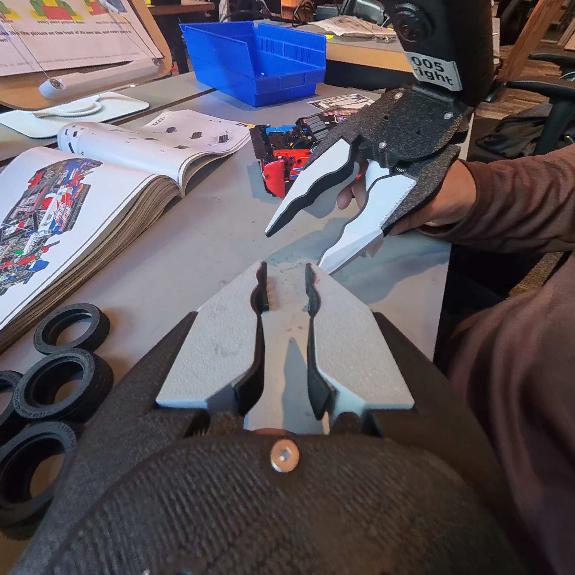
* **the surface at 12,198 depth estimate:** 0.259 metres
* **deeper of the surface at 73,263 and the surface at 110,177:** The surface at 110,177
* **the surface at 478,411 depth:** 0.188 metres
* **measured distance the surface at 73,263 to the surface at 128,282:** 0.044 metres
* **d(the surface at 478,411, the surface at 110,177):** 0.406 metres
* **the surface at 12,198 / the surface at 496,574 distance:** 0.420 metres
